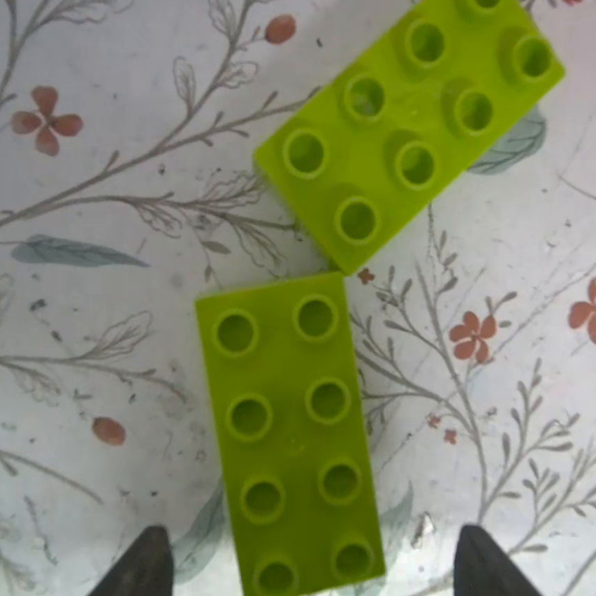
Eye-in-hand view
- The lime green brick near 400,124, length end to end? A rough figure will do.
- 6 centimetres
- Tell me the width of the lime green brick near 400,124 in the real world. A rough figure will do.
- 3 centimetres
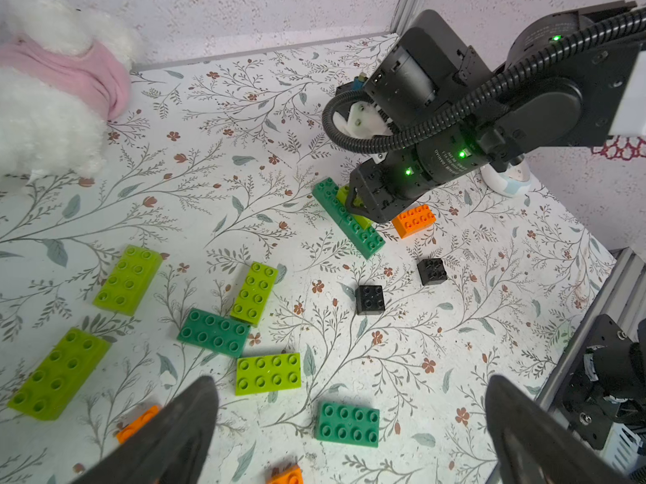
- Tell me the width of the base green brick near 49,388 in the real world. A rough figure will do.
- 4 centimetres
